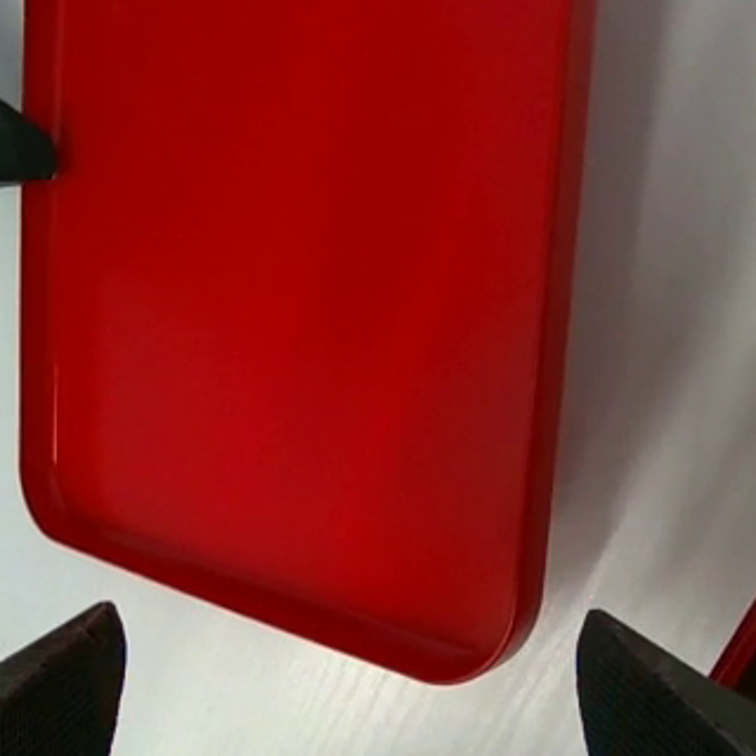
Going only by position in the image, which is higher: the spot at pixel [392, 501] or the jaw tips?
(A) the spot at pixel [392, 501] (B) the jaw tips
(A) the spot at pixel [392, 501]
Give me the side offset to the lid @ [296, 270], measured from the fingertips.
left: 1.5 centimetres
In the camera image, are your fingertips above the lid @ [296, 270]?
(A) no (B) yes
(A) no
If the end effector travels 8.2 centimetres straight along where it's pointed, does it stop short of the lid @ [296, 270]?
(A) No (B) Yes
(B) Yes
